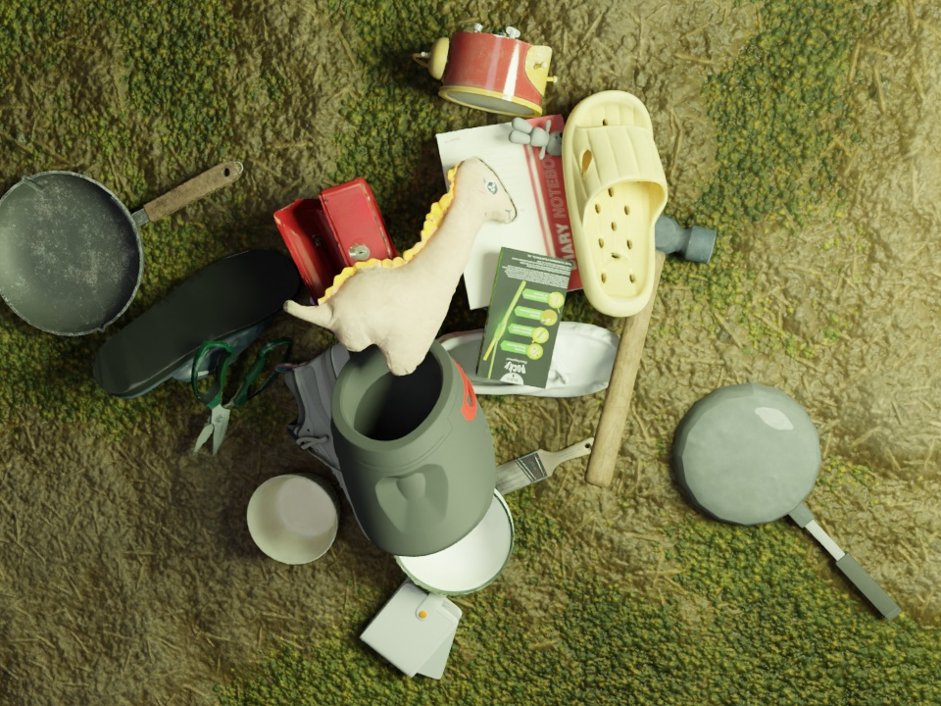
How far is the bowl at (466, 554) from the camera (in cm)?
111.4
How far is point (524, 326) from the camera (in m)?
1.006
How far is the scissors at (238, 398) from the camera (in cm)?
112.6
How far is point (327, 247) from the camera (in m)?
0.989
